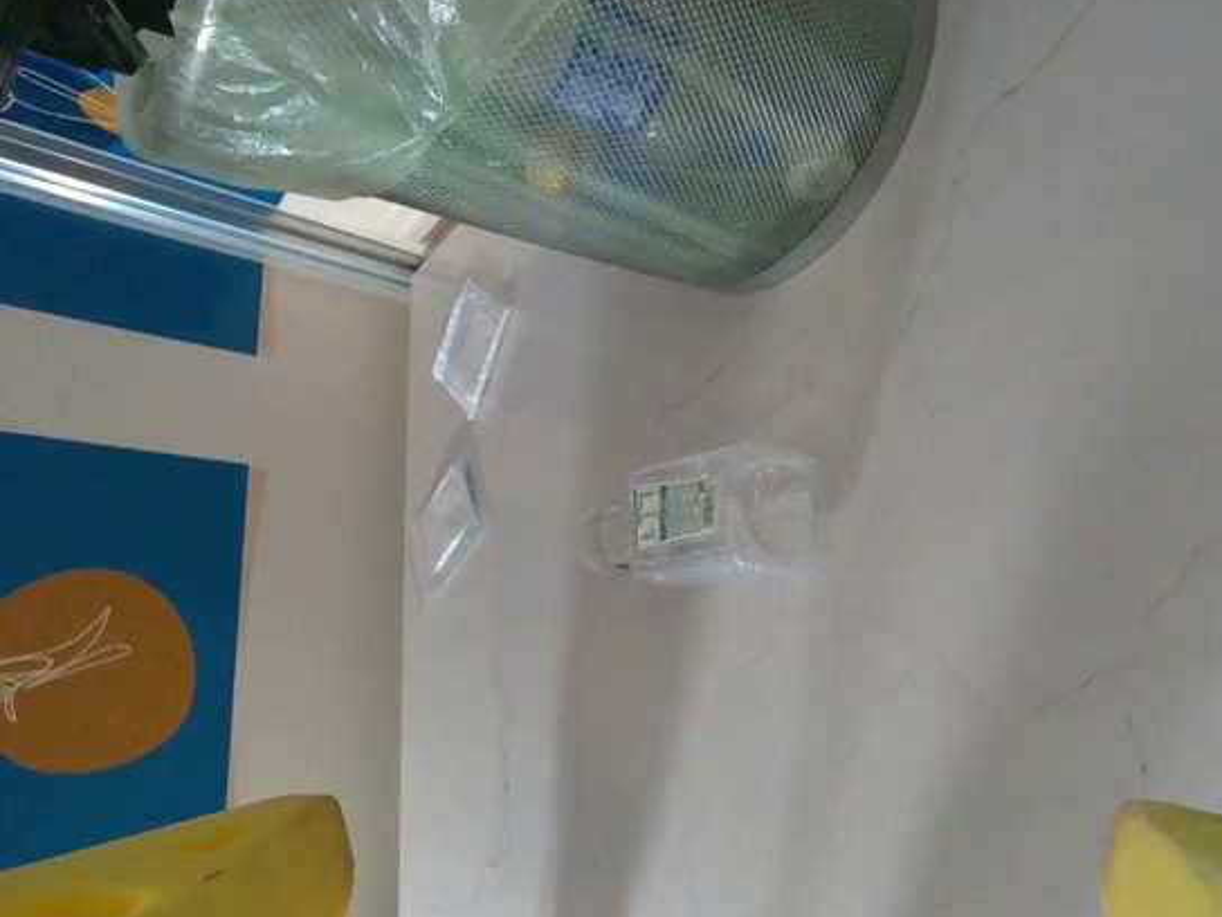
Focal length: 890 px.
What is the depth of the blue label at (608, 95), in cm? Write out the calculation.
Actual size ~ 3.0 cm
Opposite edges: (594, 130), (626, 55)
Apparent size = sqrt((626 - 594)**2 + (130 - 55)**2) = 82 px
Distance = focal length * actual size / apparent size = 890 * 3.0 / 82 = 32.6 cm
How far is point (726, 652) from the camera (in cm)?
46.9
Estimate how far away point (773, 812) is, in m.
0.429
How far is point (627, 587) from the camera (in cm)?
54.6
